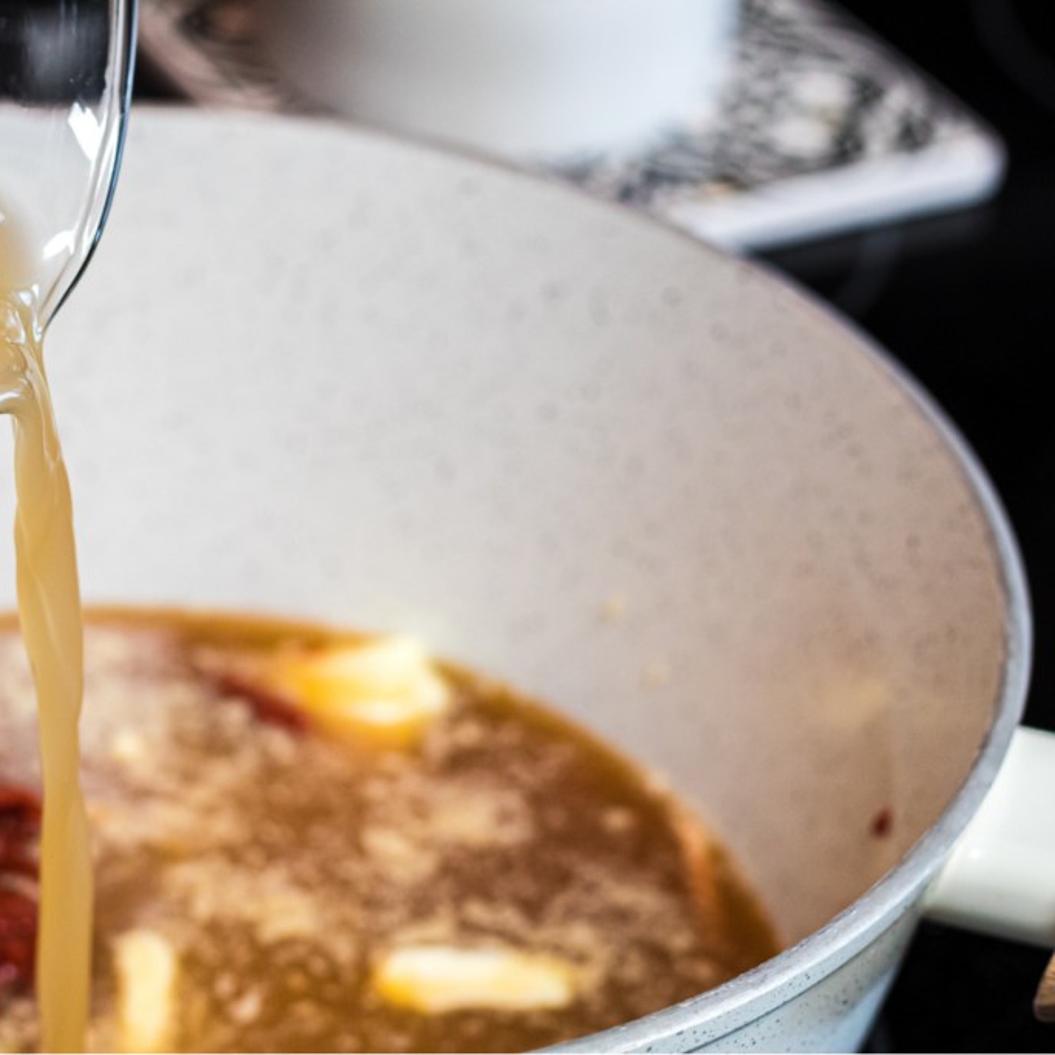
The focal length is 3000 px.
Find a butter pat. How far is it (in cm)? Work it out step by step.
Location: (473, 980)
Endpoints: (374, 976), (576, 981)
Size in the image = sqrt((576 - 374)**2 + (981 - 976)**2) = 202 px
Real size ~ 3.4 cm
Distance = focal length * real size / size in the image = 3000 * 3.4 / 202 = 50.5 cm
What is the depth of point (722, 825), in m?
0.546
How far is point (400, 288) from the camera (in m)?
0.572
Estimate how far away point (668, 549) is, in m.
0.561
